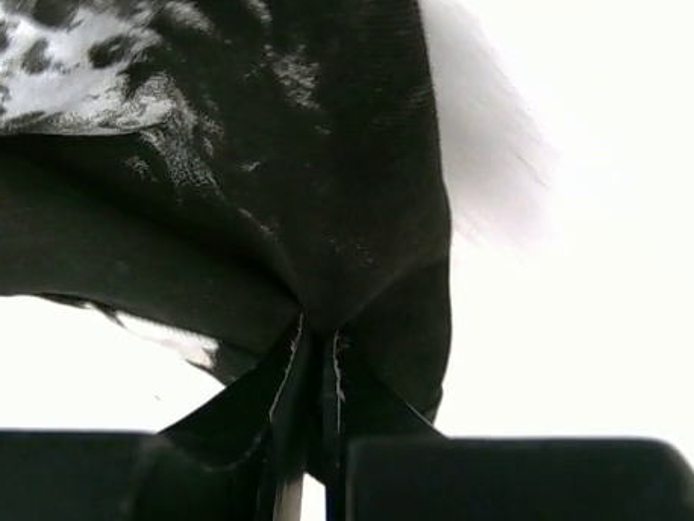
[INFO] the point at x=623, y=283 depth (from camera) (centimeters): 21.4
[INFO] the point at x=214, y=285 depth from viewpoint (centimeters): 17.4
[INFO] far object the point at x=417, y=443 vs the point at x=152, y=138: point at x=152, y=138
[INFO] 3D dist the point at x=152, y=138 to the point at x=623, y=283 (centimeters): 16.9
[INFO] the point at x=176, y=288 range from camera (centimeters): 17.5
